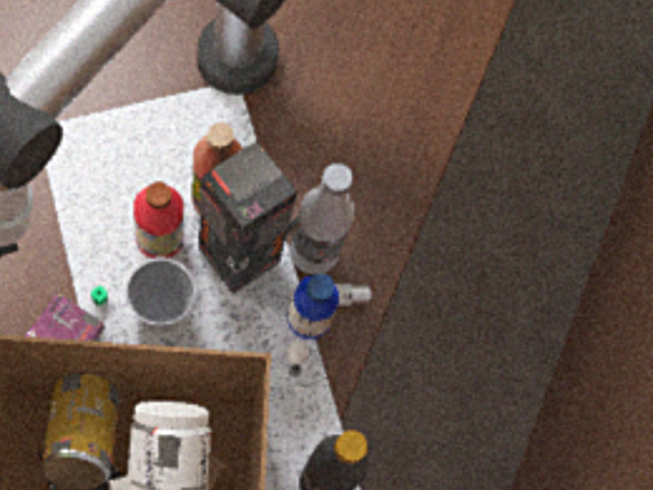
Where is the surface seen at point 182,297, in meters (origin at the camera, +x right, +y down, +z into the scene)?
(-0.174, 0.064, 1.495)

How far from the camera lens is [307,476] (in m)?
1.36

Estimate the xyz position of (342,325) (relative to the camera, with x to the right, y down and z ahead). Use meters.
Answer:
(0.019, 0.098, 1.525)

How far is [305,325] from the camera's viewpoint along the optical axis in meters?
1.46

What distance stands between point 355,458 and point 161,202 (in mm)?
375

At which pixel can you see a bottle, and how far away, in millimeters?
[335,471], 1289 millimeters

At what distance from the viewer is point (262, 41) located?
1.57 m

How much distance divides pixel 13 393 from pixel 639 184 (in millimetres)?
1256

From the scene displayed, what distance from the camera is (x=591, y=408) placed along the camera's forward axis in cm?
188.2

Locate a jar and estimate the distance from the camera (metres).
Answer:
[169, 471], 1.223 metres

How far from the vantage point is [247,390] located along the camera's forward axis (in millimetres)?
1407

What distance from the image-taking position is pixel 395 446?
86.92 inches

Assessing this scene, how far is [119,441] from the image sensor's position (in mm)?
1439

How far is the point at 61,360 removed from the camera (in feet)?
4.32

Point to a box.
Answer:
[244,217]
